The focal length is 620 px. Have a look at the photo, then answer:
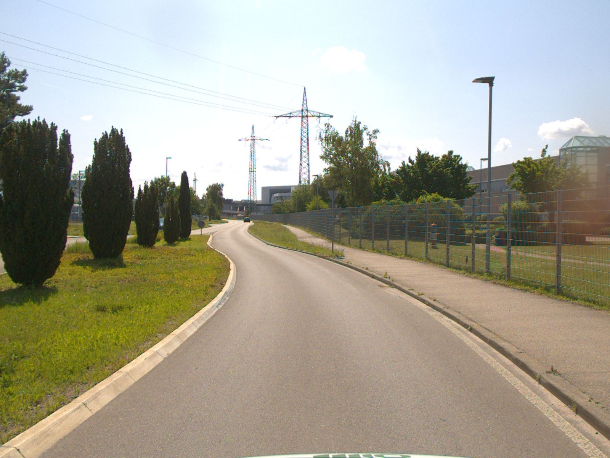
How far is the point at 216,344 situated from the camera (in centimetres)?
804

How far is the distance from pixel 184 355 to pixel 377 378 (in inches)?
92.1

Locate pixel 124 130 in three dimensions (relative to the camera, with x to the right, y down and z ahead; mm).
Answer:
(-5623, -2926, 19373)

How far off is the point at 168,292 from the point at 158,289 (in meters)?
0.53

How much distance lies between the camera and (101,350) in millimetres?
6978

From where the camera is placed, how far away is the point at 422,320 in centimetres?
1004

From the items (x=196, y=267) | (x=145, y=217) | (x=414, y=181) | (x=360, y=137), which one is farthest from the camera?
(x=414, y=181)

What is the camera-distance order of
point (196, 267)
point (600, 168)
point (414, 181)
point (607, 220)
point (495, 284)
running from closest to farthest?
point (607, 220)
point (495, 284)
point (196, 267)
point (414, 181)
point (600, 168)

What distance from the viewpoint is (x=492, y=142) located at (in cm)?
1648

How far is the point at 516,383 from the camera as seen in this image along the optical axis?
6.03 meters

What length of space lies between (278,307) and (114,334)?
4078 mm

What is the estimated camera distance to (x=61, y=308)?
33.3ft

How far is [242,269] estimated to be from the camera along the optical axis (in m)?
20.0

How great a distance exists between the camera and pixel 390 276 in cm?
1688

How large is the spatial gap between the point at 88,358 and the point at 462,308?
6.63 metres

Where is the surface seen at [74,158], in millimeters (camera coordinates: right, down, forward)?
(-4758, -1381, 12901)

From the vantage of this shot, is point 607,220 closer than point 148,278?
Yes

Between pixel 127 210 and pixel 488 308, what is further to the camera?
pixel 127 210

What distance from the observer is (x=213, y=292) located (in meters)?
12.9

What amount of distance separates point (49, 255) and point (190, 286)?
294cm

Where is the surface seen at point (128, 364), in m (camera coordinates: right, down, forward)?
(-1.81, 1.32, 6.39)

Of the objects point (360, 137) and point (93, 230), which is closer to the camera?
point (93, 230)

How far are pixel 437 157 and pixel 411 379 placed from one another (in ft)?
203
